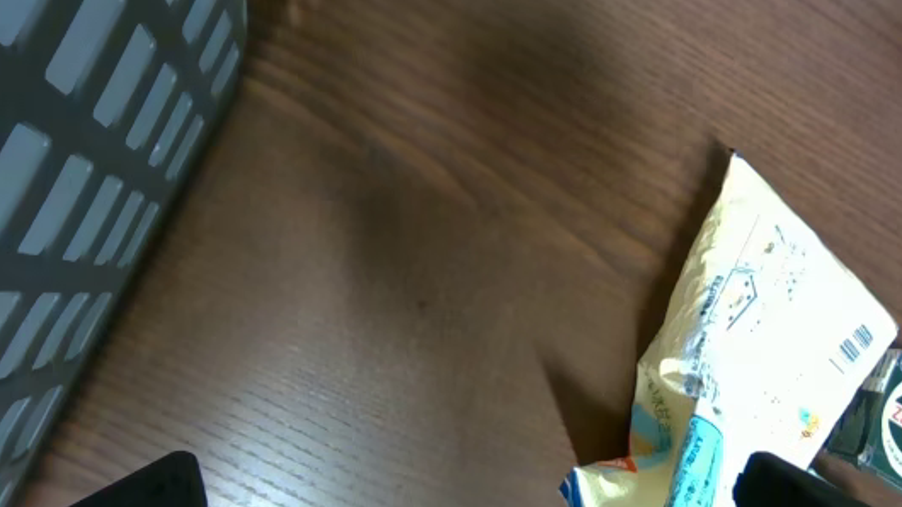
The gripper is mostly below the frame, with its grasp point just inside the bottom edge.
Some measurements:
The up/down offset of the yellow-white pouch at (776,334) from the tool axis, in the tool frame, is 5.6 centimetres down.
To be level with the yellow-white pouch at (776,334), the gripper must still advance 14.5 centimetres.
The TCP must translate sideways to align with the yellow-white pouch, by 14.2 centimetres right.
